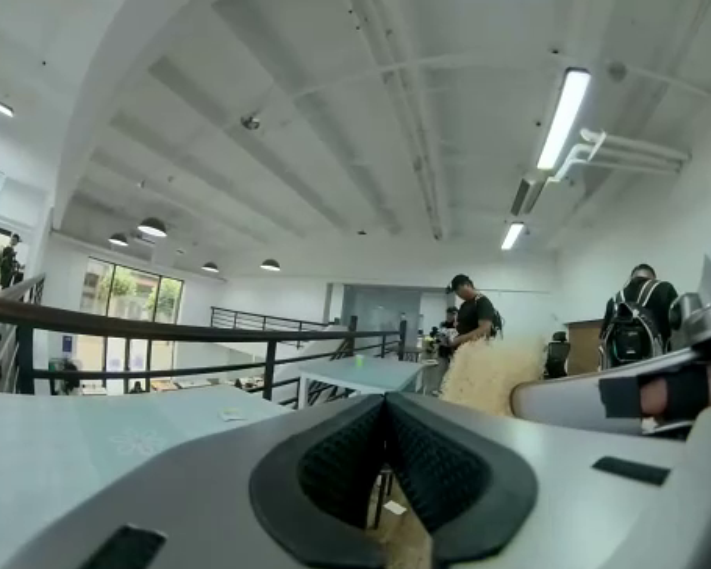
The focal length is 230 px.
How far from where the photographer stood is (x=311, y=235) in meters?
6.473

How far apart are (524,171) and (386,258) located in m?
3.688

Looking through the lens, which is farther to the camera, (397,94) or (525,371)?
(397,94)

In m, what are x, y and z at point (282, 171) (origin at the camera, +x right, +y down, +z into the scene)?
(-1.320, -1.980, 3.877)

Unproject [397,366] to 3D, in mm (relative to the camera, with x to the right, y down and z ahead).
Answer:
(385, 773, 2115)

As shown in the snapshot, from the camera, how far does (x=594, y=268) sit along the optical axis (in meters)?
2.940

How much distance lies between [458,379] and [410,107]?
2.797 meters

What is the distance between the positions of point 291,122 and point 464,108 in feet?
7.057

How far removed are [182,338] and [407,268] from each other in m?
5.153

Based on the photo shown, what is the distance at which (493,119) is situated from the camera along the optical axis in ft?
6.766

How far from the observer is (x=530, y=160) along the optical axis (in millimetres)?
2461

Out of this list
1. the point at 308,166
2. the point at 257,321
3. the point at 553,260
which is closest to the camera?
the point at 308,166

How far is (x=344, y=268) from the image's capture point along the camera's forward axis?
20.011 feet

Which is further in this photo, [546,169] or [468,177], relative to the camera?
[468,177]

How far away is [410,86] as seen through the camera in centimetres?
183.7

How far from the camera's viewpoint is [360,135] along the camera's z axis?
290.0 cm

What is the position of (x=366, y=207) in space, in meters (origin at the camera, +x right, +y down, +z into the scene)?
(0.220, -1.687, 4.979)

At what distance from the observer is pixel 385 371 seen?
190.2 centimetres

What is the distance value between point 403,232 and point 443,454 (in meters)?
6.037

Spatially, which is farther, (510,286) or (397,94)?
(510,286)

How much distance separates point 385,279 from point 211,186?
14.017 ft

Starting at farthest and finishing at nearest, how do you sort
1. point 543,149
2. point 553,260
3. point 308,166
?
point 553,260
point 308,166
point 543,149

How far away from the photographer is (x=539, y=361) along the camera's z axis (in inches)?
4.63
